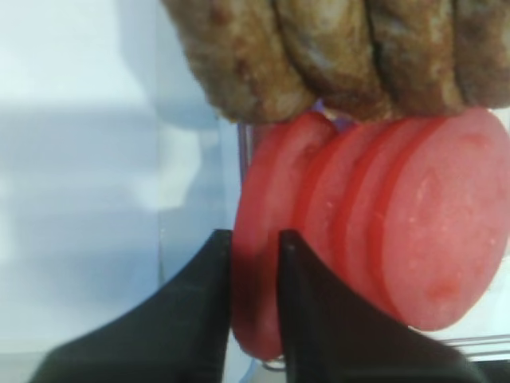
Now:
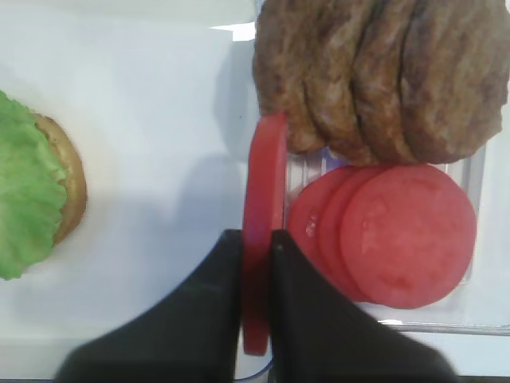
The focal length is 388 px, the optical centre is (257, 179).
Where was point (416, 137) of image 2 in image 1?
[478, 75]
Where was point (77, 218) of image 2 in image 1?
out of view
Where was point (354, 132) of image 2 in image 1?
[369, 76]
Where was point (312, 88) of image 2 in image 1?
out of view
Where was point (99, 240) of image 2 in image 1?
out of view
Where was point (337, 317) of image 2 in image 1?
on the gripper
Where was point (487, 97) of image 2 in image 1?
out of view
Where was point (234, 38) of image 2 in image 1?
out of view
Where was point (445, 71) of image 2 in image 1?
out of view
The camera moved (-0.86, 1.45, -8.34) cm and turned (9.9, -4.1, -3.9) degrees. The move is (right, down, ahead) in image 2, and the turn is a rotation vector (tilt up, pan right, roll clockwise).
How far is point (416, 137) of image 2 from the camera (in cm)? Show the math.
In image 1: (478, 75)
Lens distortion: small
Without the rotation = (478, 75) rotated by (-9.9, 4.1, 3.9) degrees = (514, 158)
Shift in x = 514 - 416 = 98 px
Pixels from centre = 514 - 257 = 257 px
Depth = (focal length · move right - pixels from centre · move ahead) / shift = (388 · (-0.86) - 257 · (-8.34)) / 98 = (-333.68 - (-2143.38)) / 98 = 1809.7 / 98 = 18.5 cm
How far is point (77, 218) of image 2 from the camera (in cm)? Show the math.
In image 1: out of view, so can't triangulate
Depth ≈ 24.4 cm
